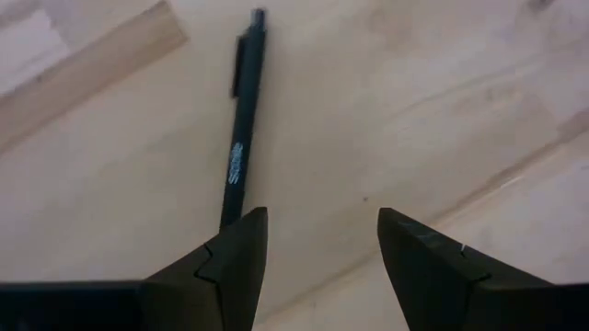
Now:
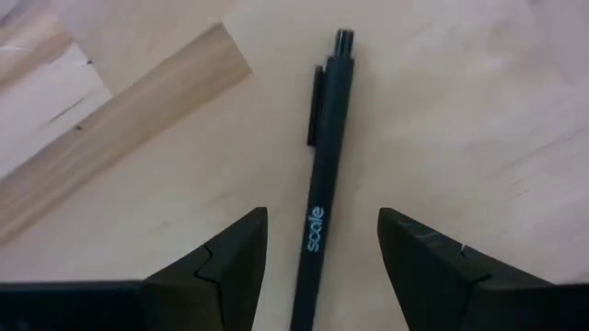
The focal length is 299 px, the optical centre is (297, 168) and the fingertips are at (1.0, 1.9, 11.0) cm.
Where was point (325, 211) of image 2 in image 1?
[244, 146]
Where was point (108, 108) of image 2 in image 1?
[66, 61]
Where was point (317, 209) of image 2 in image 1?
[238, 144]
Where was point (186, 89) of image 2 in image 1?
[134, 51]
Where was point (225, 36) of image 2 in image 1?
[168, 10]
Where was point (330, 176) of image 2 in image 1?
[247, 120]
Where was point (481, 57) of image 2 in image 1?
[363, 38]
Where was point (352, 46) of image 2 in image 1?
[263, 22]
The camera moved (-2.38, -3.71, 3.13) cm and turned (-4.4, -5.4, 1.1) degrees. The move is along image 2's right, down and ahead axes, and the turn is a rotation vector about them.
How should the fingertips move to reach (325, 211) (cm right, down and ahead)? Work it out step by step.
In image 1: (244, 146)
Lens distortion: small
Without the rotation = (244, 146) rotated by (4.4, 5.4, -1.1) degrees = (272, 124)
Disparity in y = 124 - 211 = -87 px
Pixels from centre = 124 - 168 = -44 px
Depth = (focal length * move down - pixels from centre * move ahead) / disparity = (299 * (-3.71) - (-44) * 3.13) / (-87) = (-1109.29 - (-137.72)) / (-87) = -971.57 / (-87) = 11.2 cm
Right of the camera = (x - centre x) * depth / focal length = (325 - 297) * 11.2 / 299 = 1.0 cm
Down from the camera = (y - centre y) * depth / focal length = (211 - 168) * 11.2 / 299 = 1.6 cm
From the fingertips = (right, down, depth) - fingertips = (1.0, 1.6, 11.2) - (1.0, 1.9, 11.0) = (0.0, -0.3, 0.2) cm
Would the fingertips close on that exact spot? yes
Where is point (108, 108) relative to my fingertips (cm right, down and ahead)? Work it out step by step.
In image 1: (66, 61)
Lens distortion: small
Without the rotation = (66, 61) rotated by (4.4, 5.4, -1.1) degrees = (100, 46)
Disparity in y = 46 - 108 = -62 px
Pixels from centre = 46 - 168 = -122 px
Depth = (focal length * move down - pixels from centre * move ahead) / disparity = (299 * (-3.71) - (-122) * 3.13) / (-62) = (-1109.29 - (-381.86)) / (-62) = -727.43 / (-62) = 11.7 cm
Right of the camera = (x - centre x) * depth / focal length = (108 - 297) * 11.7 / 299 = -7.4 cm
Down from the camera = (y - centre y) * depth / focal length = (108 - 168) * 11.7 / 299 = -2.3 cm
From the fingertips = (right, down, depth) - fingertips = (-7.4, -2.3, 11.7) - (1.0, 1.9, 11.0) = (-8.4, -4.2, 0.7) cm
Would the fingertips close on that exact spot? no
